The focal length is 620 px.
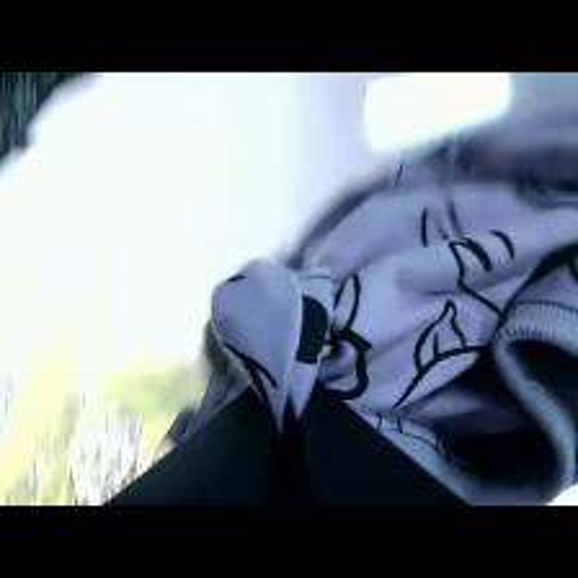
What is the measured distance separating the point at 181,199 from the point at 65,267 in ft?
0.331

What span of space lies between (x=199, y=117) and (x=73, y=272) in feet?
0.516

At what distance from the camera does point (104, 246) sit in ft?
1.483

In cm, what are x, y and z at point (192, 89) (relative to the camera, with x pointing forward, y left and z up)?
(48.5, 6.1, 16.4)

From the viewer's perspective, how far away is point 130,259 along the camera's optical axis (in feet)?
1.484

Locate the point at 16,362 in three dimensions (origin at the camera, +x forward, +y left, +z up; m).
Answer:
(0.410, 0.168, -0.043)

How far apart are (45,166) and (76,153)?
0.079 feet

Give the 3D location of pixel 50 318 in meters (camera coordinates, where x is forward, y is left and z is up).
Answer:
(0.423, 0.150, -0.014)

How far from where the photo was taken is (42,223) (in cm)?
43.4

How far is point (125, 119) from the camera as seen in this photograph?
46.2 cm

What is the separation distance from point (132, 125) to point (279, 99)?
125mm

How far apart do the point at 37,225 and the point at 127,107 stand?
112 millimetres

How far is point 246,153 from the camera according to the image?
19.53 inches

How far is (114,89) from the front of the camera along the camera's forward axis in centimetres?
45.9

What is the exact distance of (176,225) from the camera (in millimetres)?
472

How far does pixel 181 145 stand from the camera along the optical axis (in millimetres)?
480

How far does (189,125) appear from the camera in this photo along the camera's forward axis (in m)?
0.483

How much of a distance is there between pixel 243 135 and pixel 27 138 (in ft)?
0.537
